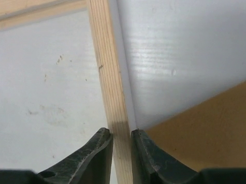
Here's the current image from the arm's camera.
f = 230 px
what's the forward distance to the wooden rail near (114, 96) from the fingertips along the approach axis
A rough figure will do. approx. 3 centimetres
